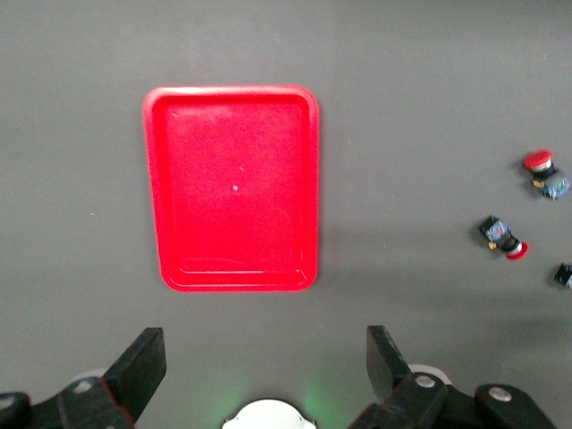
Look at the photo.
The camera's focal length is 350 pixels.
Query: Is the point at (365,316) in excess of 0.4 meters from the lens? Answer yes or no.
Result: yes
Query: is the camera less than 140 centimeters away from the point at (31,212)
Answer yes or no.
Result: yes
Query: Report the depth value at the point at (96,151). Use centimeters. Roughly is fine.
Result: 56 centimeters
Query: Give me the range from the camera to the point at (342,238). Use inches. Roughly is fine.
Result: 24 inches
